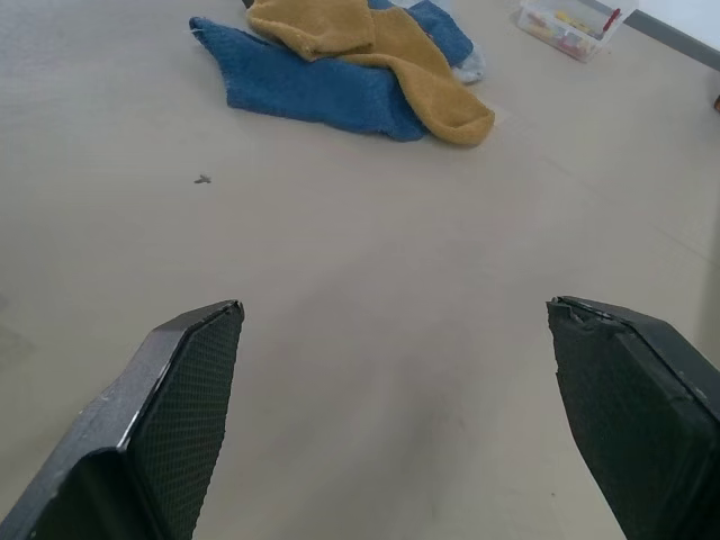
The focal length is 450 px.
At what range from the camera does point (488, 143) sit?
0.329 meters

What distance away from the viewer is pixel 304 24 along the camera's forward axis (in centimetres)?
31.8

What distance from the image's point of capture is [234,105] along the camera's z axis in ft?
0.914

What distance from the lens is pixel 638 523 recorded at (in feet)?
0.214

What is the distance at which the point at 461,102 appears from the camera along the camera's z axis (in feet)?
1.086

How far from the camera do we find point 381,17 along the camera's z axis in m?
0.354

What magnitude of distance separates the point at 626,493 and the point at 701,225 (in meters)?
0.351

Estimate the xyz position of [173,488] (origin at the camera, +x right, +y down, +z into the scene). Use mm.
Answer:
(-26, 32, 64)

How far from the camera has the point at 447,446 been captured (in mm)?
161

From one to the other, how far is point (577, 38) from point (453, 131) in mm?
275

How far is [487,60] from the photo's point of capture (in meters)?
0.418

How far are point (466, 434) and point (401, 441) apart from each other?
0.083 ft

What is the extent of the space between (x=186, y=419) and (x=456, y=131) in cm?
28.3

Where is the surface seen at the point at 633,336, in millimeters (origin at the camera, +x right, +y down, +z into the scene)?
(46, 11, 71)

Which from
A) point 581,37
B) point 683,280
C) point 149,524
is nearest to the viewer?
point 149,524

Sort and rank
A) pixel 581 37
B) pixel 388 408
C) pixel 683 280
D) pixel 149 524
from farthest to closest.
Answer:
pixel 581 37, pixel 683 280, pixel 388 408, pixel 149 524

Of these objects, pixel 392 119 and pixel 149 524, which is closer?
pixel 149 524

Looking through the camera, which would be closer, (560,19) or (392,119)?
(392,119)

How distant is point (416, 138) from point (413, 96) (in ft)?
0.094

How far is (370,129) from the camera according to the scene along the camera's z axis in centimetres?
29.4

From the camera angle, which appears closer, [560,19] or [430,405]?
[430,405]

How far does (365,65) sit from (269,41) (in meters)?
0.069

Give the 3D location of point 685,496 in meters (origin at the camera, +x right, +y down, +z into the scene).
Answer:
(0.044, 0.030, 0.058)
